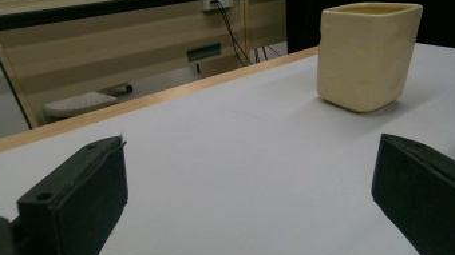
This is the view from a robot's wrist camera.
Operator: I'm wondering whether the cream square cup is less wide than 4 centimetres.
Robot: no
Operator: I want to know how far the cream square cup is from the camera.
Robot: 28.5 centimetres
